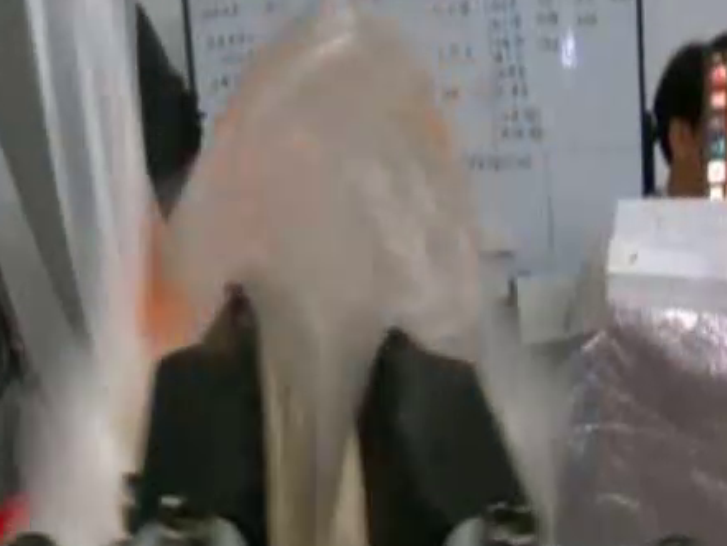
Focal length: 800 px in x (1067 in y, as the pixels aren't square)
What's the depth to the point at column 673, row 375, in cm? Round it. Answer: ~34cm.
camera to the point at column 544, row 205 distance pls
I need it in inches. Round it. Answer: ~121in.
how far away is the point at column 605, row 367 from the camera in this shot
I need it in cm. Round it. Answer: ~36cm.
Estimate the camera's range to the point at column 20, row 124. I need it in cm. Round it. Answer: ~166cm.
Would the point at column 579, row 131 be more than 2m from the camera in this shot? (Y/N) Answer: Y.
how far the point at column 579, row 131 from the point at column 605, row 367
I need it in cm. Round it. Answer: ~283cm.
